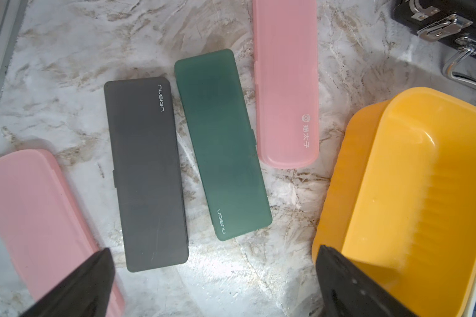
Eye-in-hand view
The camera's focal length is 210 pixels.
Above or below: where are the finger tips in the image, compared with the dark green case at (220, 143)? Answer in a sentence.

The finger tips appear below the dark green case at (220, 143) in the image.

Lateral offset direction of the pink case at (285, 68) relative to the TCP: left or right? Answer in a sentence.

For alignment with the pink case at (285, 68), the direction of travel is right.

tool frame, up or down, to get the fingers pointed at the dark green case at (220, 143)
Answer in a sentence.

In the gripper's own frame, the vertical direction toward the dark green case at (220, 143) is down.

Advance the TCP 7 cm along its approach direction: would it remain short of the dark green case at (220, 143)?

yes

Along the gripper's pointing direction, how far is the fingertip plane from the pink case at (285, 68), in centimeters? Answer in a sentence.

The approach depth from the fingertips to the pink case at (285, 68) is about 19.8 cm.

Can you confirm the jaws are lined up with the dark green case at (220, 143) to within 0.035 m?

yes

